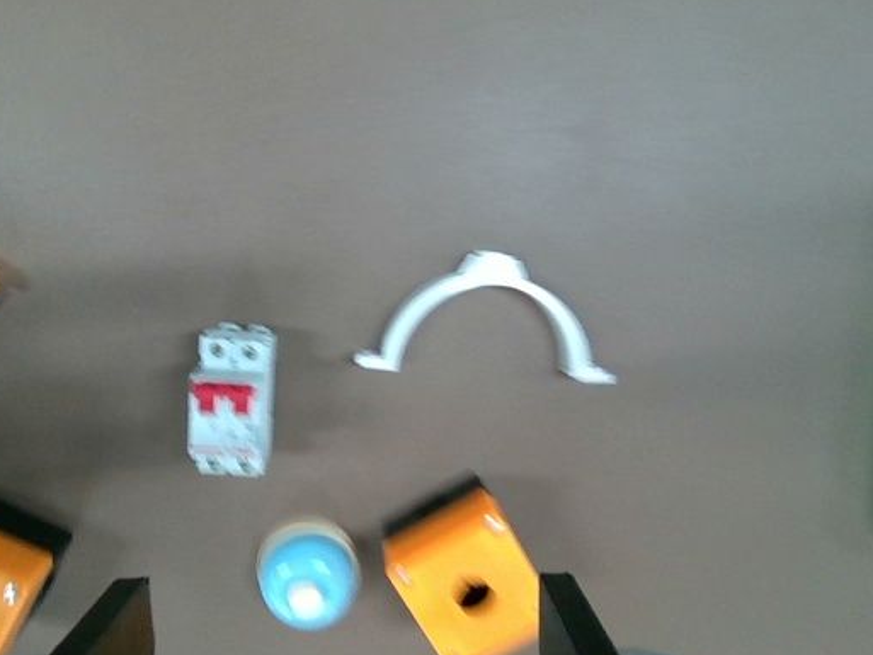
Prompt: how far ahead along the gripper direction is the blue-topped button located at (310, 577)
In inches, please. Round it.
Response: 9 in.

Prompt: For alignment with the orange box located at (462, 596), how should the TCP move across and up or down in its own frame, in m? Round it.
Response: 0.05 m right / 0.11 m down.

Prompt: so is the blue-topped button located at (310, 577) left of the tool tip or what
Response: Yes.

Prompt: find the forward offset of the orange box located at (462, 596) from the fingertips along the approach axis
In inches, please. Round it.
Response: 8 in.

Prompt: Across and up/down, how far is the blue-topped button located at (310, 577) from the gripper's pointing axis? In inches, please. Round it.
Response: 1 in left / 4 in down.

